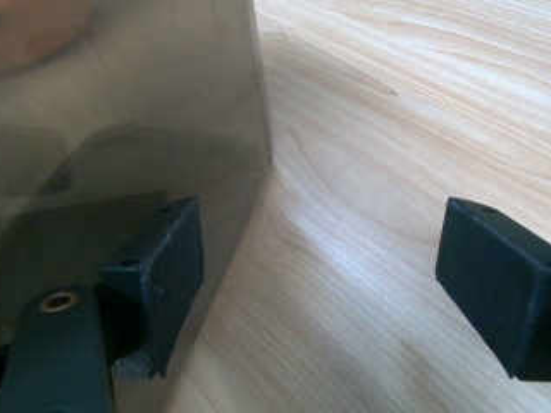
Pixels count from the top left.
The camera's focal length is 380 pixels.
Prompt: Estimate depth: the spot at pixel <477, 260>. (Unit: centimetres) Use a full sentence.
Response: The z-distance from the camera to the spot at pixel <477, 260> is 9 cm.

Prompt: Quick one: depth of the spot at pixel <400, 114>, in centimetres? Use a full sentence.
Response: From where the picture was taken, the spot at pixel <400, 114> is about 20 cm away.

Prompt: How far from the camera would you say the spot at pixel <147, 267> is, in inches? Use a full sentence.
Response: The spot at pixel <147, 267> lies at roughly 3 in from the camera.

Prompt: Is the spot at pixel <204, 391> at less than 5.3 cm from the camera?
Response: nope

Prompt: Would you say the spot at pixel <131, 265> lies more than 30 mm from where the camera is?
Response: yep

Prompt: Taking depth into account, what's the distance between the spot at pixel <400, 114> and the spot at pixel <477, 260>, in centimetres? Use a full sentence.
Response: The vector from the spot at pixel <400, 114> to the spot at pixel <477, 260> has a length of 13 cm.

